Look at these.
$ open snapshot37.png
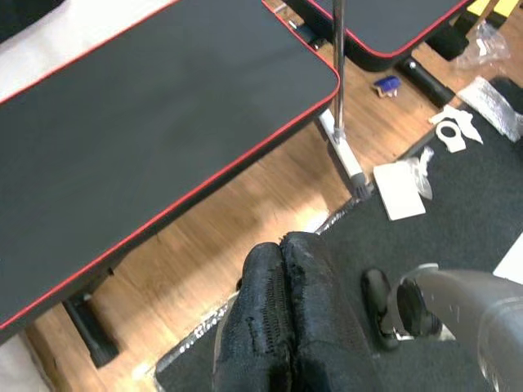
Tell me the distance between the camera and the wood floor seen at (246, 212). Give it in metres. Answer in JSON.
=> {"value_m": 0.844}
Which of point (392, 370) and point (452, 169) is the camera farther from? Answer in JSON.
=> {"value": "point (452, 169)"}
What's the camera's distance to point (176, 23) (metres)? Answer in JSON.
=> {"value_m": 0.449}
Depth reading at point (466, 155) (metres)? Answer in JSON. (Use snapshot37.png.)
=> {"value_m": 0.884}
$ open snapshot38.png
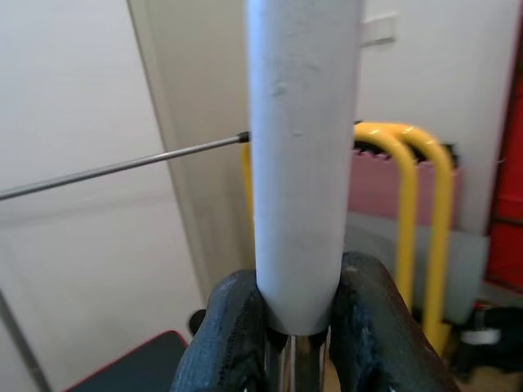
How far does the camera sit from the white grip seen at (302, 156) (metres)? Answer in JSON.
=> {"value_m": 0.064}
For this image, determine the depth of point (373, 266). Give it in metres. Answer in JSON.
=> {"value_m": 0.080}
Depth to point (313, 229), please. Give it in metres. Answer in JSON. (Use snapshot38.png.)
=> {"value_m": 0.069}
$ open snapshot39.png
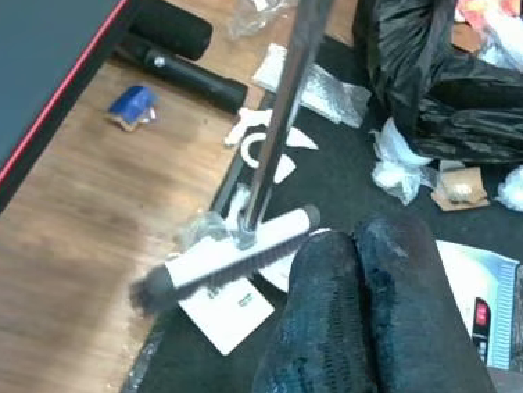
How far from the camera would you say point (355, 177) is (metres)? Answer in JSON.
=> {"value_m": 0.902}
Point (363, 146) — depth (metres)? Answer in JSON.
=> {"value_m": 0.922}
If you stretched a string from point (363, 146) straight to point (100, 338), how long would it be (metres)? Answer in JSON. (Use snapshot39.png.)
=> {"value_m": 0.485}
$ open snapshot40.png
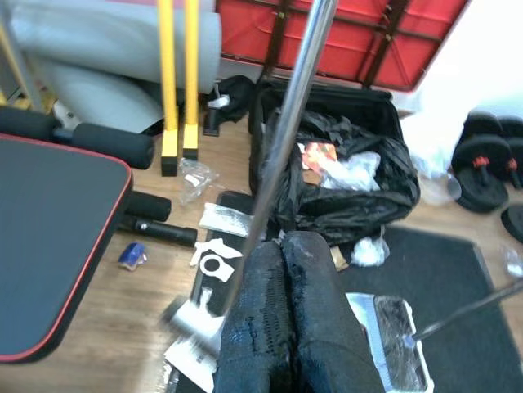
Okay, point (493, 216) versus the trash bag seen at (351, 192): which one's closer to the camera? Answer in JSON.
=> {"value": "trash bag seen at (351, 192)"}
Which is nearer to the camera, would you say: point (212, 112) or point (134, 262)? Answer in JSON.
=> {"value": "point (134, 262)"}
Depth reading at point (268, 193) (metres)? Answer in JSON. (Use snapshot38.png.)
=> {"value_m": 0.070}
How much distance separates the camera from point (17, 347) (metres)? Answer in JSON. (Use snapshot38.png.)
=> {"value_m": 0.781}
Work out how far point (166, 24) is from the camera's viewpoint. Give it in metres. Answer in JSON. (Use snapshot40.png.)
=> {"value_m": 0.878}
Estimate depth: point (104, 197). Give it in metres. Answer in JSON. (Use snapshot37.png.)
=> {"value_m": 0.376}
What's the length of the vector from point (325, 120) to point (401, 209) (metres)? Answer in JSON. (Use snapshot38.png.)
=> {"value_m": 0.804}
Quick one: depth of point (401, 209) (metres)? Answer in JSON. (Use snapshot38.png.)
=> {"value_m": 0.796}
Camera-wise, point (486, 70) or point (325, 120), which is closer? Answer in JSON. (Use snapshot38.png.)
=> {"value": "point (325, 120)"}
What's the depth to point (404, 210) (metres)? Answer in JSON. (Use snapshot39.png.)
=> {"value_m": 0.894}
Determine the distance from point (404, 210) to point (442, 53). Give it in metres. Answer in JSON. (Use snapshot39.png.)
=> {"value_m": 0.258}
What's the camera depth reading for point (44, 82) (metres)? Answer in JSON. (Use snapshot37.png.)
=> {"value_m": 0.423}
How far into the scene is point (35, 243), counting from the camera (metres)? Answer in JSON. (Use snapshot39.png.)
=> {"value_m": 0.810}
